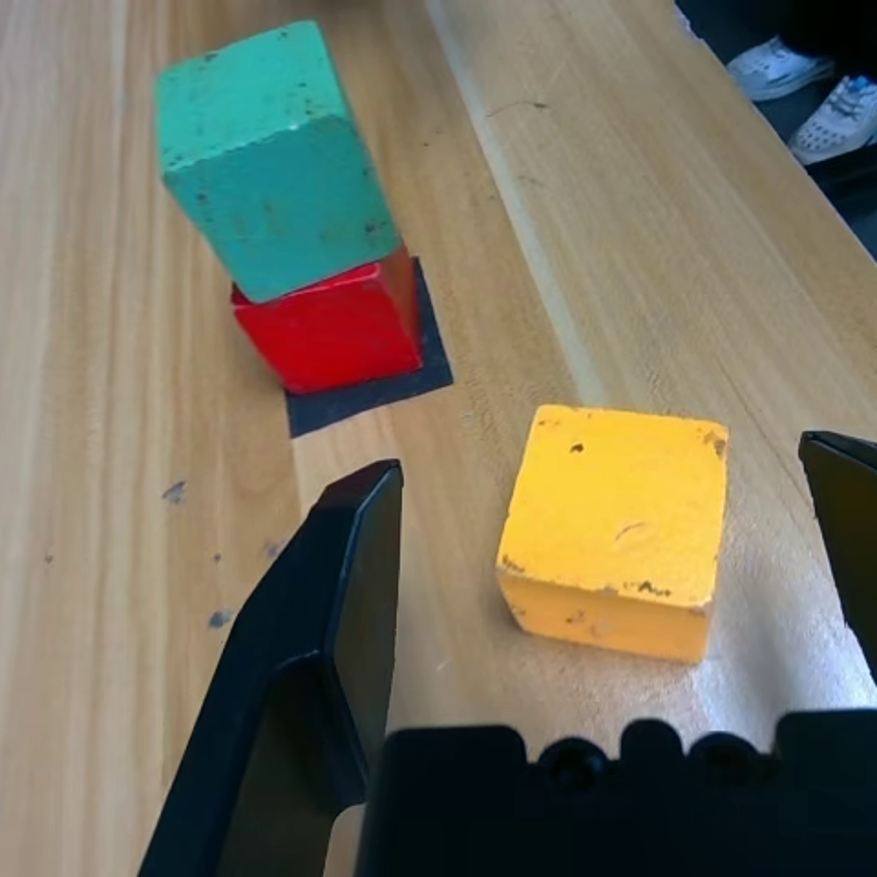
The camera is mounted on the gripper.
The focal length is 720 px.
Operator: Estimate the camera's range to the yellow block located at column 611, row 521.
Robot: 13.6 cm.
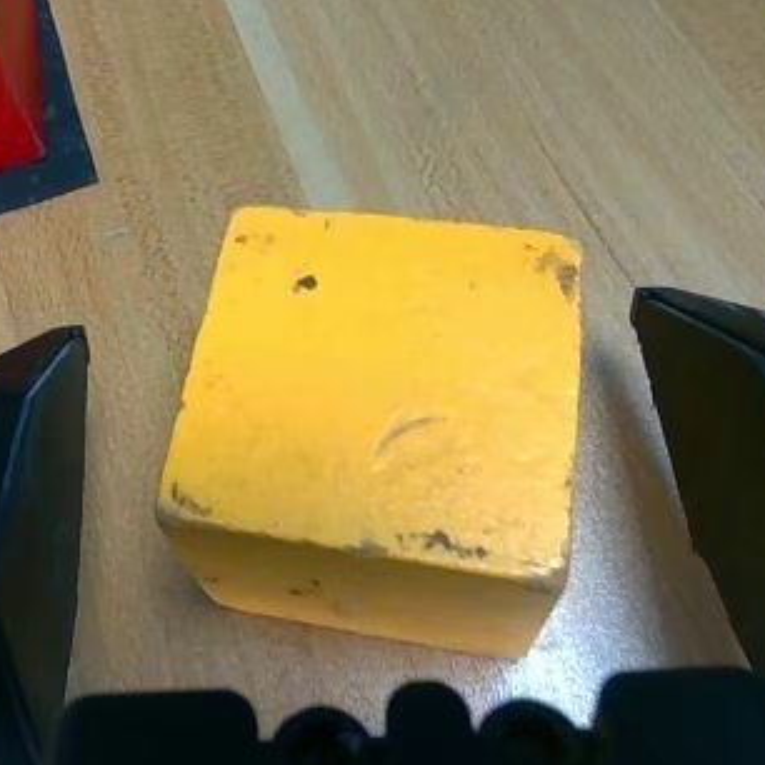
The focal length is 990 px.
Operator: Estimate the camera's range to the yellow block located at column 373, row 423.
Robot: 10.2 cm.
